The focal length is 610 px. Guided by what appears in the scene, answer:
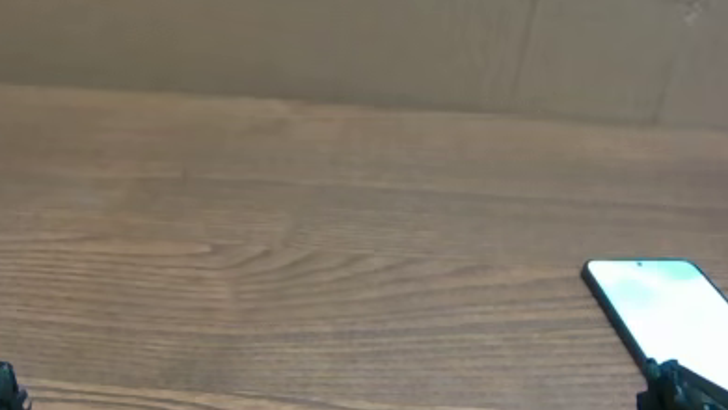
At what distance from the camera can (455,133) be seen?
57.9 cm

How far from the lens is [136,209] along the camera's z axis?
16.82 inches

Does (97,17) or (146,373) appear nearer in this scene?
(146,373)

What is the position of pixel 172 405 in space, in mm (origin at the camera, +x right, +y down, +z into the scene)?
(-93, 97, 290)

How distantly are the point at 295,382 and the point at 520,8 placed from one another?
0.43m

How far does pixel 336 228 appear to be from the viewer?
1.407 feet

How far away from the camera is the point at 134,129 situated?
53.5 centimetres

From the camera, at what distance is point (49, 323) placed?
32.6cm

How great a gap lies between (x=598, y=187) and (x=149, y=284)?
361mm

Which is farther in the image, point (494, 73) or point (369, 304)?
point (494, 73)

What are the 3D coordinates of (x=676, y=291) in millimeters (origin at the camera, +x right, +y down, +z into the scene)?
(191, 53, 387)

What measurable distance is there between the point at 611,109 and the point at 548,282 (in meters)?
0.31

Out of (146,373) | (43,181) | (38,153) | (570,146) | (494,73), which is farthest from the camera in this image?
(494,73)

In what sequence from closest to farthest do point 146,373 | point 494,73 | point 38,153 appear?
point 146,373 → point 38,153 → point 494,73

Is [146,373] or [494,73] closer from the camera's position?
[146,373]

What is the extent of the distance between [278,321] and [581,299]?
0.617 feet

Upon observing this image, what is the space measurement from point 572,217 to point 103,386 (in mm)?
344

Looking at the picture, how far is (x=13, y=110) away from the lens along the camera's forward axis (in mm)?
546

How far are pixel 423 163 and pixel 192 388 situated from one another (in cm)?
29.0

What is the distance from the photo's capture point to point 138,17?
583mm

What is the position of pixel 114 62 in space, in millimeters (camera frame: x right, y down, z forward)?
(-261, -149, 609)

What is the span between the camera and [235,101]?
0.60 meters

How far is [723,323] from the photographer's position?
14.40 inches
